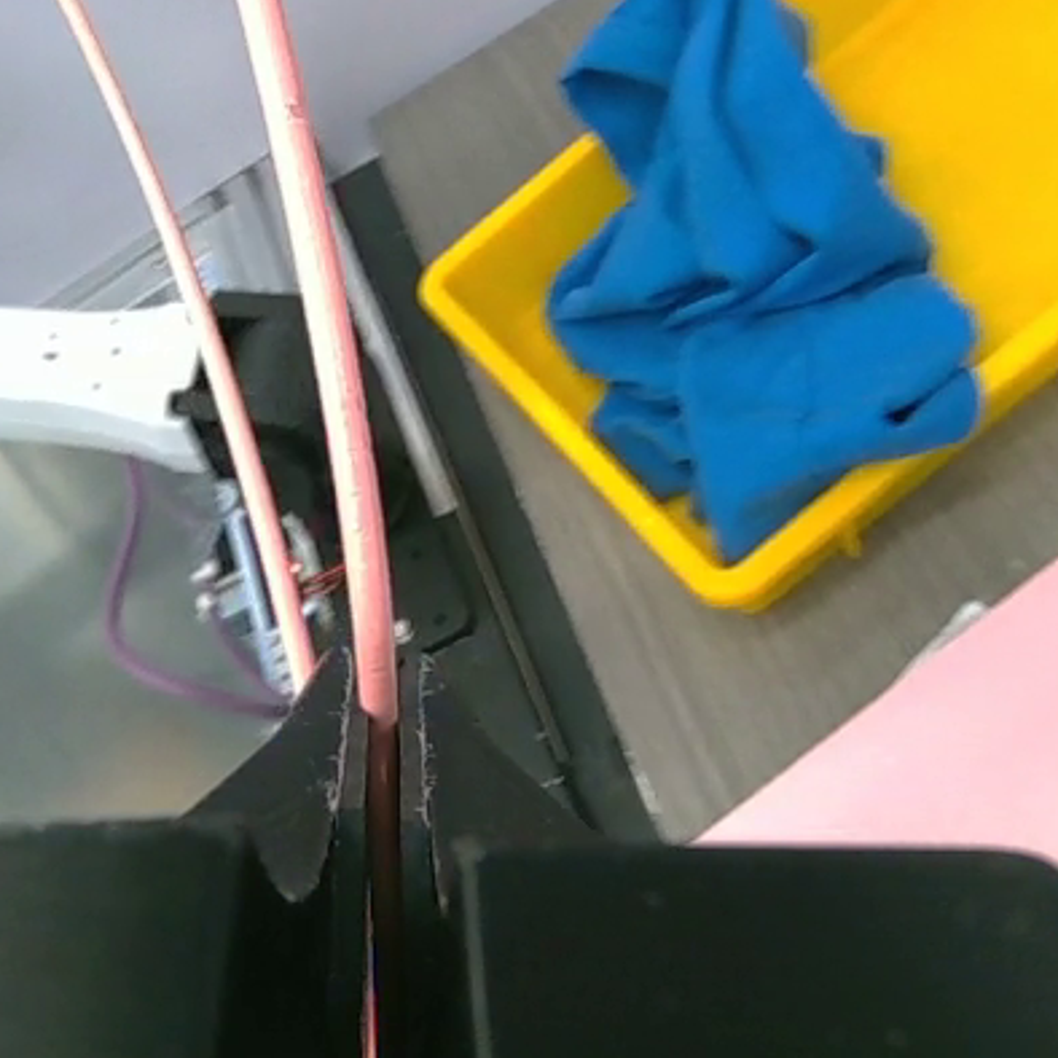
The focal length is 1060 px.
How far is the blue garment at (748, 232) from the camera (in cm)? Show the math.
Actual size ~ 16.0 cm
Edges: (558, 335), (882, 161)
Size in pixels = sqrt((882 - 558)**2 + (335 - 161)**2) = 368 px
Distance from the camera = focal length * actual size / size in pixels = 1060 * 16.0 / 368 = 46.1 cm
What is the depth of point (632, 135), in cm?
51.1
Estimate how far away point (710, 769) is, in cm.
43.9
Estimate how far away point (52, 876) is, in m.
0.033
